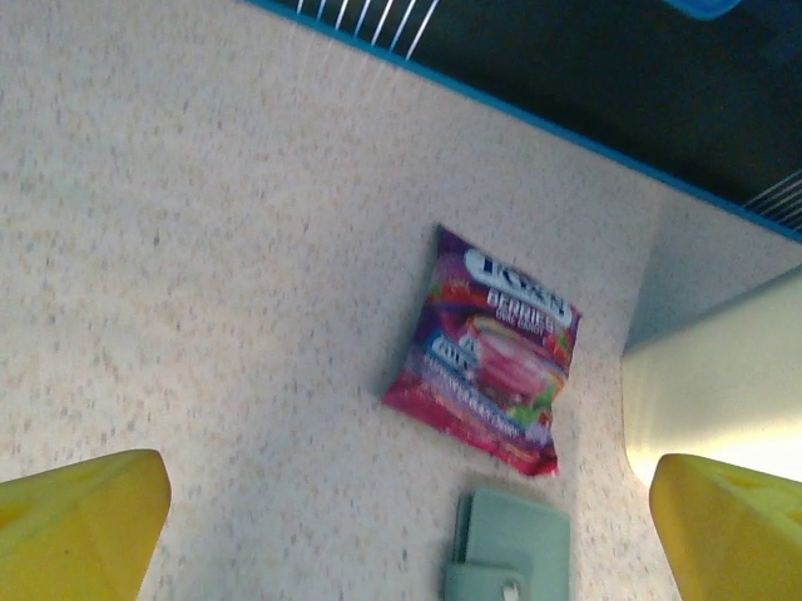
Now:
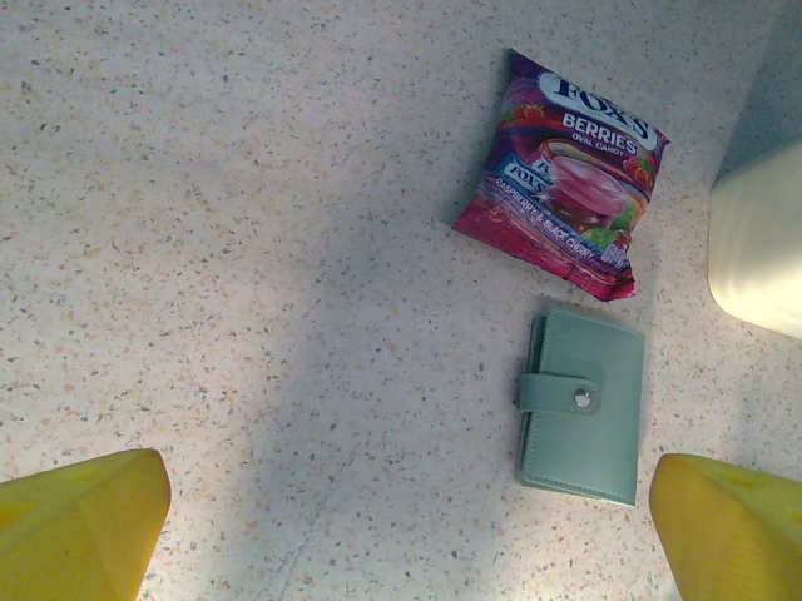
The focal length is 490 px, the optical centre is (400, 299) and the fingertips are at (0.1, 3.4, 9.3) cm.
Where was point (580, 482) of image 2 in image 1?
out of view
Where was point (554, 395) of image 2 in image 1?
[481, 588]
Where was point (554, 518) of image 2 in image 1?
out of view
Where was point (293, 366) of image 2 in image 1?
[194, 564]
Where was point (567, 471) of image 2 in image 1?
out of view
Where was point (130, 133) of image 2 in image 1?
[41, 290]
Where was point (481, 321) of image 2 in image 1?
[406, 501]
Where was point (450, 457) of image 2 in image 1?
out of view
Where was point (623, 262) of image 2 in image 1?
[546, 439]
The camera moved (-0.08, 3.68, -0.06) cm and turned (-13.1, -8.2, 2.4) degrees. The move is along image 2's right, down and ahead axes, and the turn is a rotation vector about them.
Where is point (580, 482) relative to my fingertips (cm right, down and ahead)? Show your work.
Same point in image 1: out of view, so can't triangulate
Depth by eye ~ 27.3 cm
Right of the camera = (x - centre x) * depth / focal length = (580 - 400) * 27.3 / 490 = 10.0 cm
Down from the camera = (y - centre y) * depth / focal length = (482 - 299) * 27.3 / 490 = 10.2 cm
Offset = (right, down, depth) - fingertips = (10.0, 10.2, 27.3) - (0.1, 3.4, 9.3) = (9.9, 6.8, 18.0) cm
Would the fingertips close on that exact spot? no
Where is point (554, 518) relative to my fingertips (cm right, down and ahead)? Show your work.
Same point in image 1: out of view, so can't triangulate
Depth by eye ~ 28.6 cm
Right of the camera ~ 9.1 cm
Down from the camera ~ 12.9 cm
Offset = (right, down, depth) - fingertips = (9.1, 12.9, 28.6) - (0.1, 3.4, 9.3) = (9.0, 9.5, 19.3) cm
Would the fingertips close on that exact spot? no
